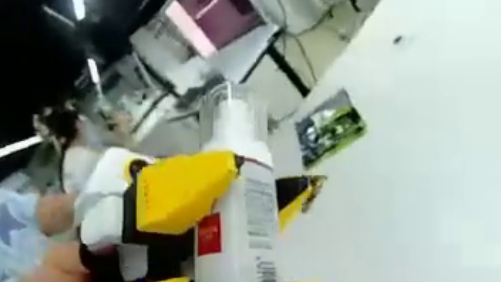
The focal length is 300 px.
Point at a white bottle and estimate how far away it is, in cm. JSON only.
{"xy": [236, 278], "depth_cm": 9.3}
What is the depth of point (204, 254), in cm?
10.3
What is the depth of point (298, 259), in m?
0.329
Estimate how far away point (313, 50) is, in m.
2.828
